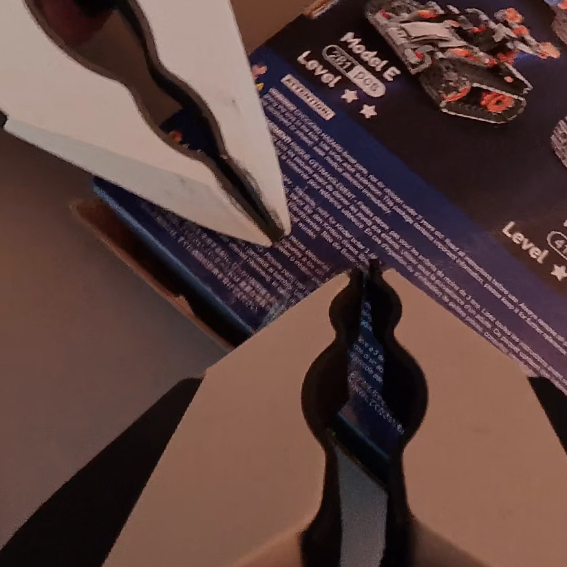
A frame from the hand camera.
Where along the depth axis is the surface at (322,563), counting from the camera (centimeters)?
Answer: The surface at (322,563) is at a depth of 7.0 cm.
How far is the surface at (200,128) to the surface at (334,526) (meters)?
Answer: The surface at (200,128) and the surface at (334,526) sit about 0.108 m from each other.
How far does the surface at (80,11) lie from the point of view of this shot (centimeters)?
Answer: The surface at (80,11) appears at a camera distance of 16.1 cm.
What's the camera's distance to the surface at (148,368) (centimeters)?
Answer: The distance between the lens and the surface at (148,368) is 20.6 cm.
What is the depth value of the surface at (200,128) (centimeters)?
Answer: The estimated depth of the surface at (200,128) from the camera is 15.0 cm.
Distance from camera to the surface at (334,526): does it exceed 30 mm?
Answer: yes
